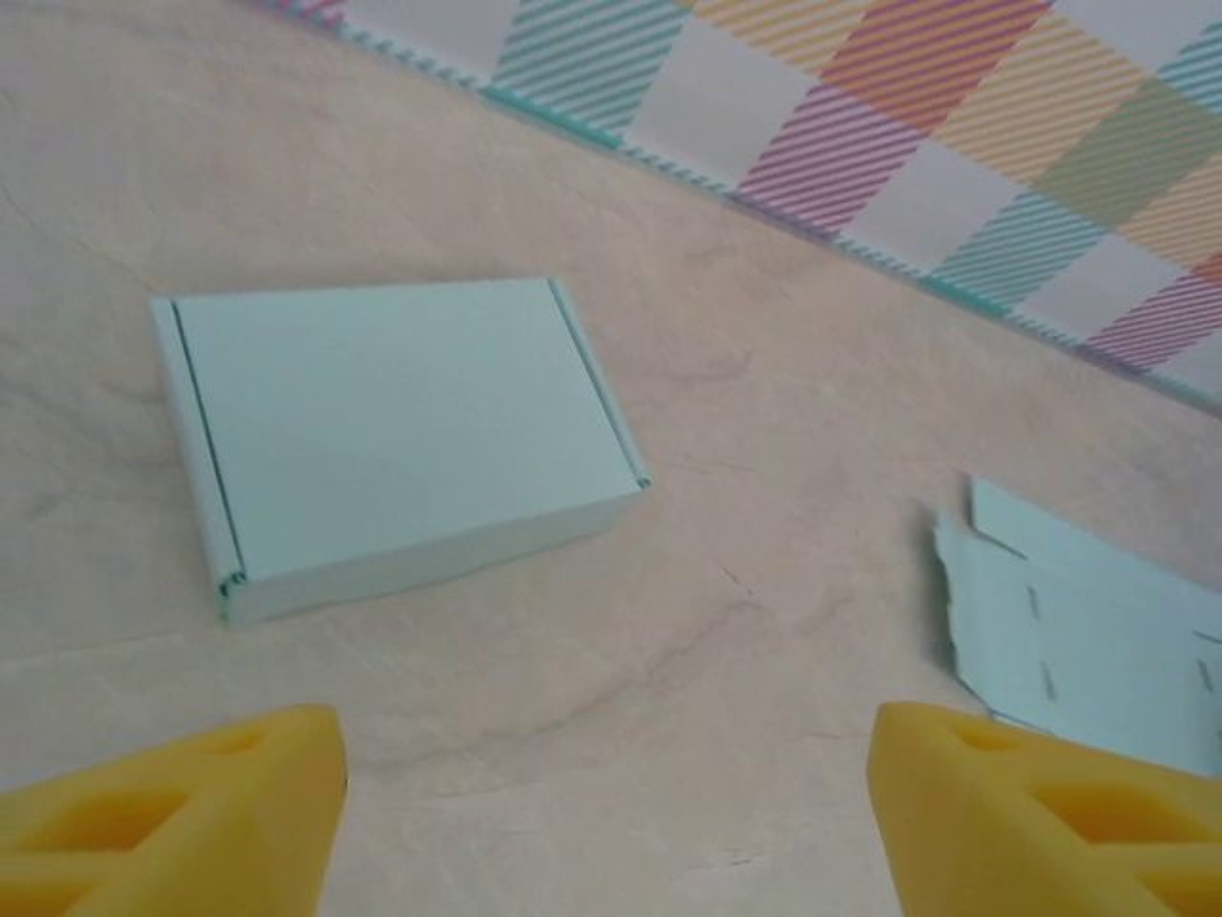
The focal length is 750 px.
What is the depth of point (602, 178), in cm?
43.5
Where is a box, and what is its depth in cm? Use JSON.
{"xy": [384, 438], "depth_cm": 25.0}
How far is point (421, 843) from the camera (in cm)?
23.5
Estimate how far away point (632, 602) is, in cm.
31.0
